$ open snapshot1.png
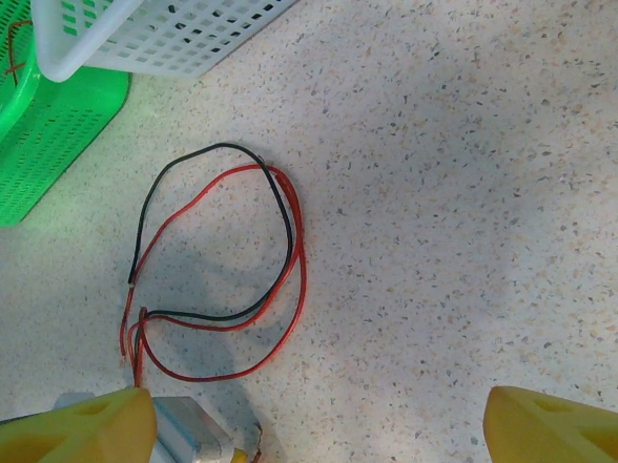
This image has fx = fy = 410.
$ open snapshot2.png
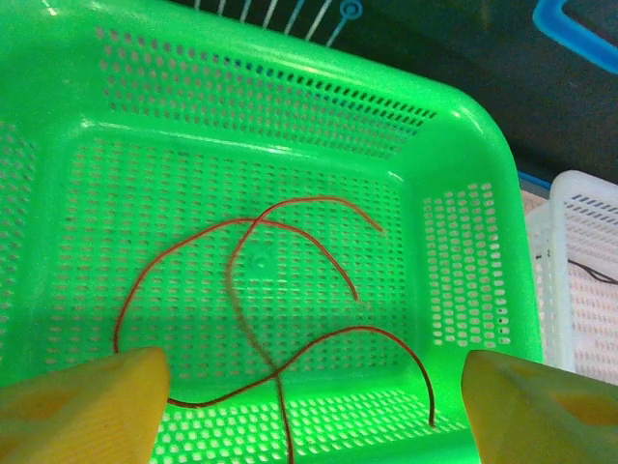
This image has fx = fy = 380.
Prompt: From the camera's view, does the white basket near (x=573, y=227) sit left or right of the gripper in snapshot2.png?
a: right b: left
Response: a: right

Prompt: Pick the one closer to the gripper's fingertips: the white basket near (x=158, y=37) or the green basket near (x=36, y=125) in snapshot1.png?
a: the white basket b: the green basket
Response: a: the white basket

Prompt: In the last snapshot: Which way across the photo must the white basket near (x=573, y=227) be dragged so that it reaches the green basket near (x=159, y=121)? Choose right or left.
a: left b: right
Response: a: left

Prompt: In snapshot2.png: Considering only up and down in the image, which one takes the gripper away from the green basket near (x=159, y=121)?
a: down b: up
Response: a: down

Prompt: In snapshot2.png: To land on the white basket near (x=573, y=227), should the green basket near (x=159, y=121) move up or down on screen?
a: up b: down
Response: b: down

